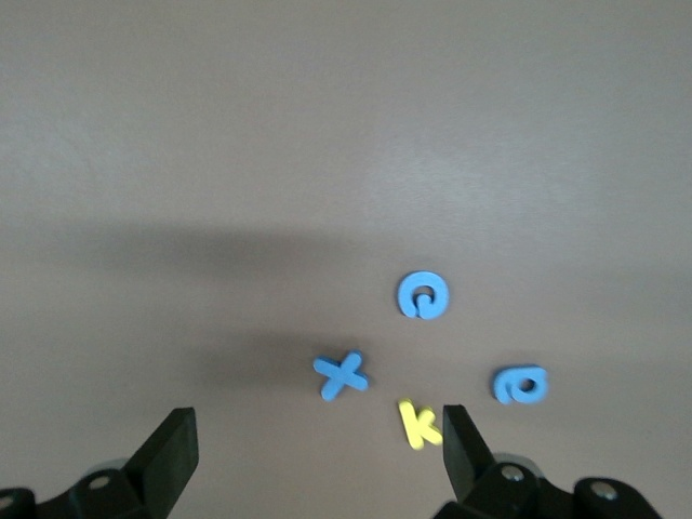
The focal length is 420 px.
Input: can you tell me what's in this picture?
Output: three blue letter pieces and one yellow one are lying on a plain greyish surface, with two black gripper fingers at the bottom.
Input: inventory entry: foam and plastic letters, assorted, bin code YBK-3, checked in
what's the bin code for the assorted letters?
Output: YBK-3
Input: From the round blue letter at (423, 295), how far is the yellow letter at (418, 424)?
Output: The vector from the round blue letter at (423, 295) to the yellow letter at (418, 424) has a length of 3 inches.
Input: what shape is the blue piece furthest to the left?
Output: a cross, like an x
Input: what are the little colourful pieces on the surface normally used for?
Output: they're usually used for spelling words and helping kids learn the alphabet.
Input: Is it more than 6 inches from the camera to the point at (570, 430)? Reply YES or NO.
Output: YES
